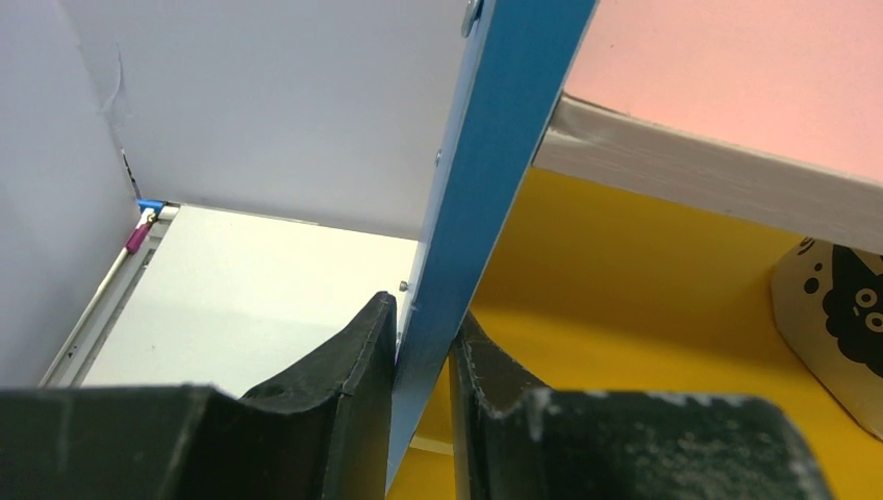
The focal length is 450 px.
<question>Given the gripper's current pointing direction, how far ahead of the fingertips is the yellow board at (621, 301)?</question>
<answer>About 4.0 cm along the axis.</answer>
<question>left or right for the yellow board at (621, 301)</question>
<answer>Should be right.</answer>
